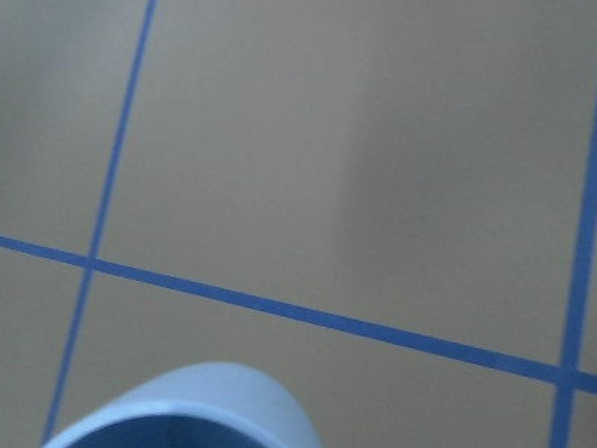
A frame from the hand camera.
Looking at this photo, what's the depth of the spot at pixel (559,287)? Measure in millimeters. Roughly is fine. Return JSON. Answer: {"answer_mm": 398}
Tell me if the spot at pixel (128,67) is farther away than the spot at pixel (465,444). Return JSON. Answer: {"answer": true}
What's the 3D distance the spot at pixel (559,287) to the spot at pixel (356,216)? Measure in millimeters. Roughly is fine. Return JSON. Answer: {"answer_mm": 149}
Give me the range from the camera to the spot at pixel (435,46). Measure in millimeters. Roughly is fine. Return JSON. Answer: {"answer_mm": 480}
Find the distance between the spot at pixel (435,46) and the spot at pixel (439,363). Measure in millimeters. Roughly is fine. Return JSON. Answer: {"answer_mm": 225}
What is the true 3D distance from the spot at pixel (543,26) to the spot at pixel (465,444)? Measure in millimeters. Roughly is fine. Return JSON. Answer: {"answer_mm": 277}
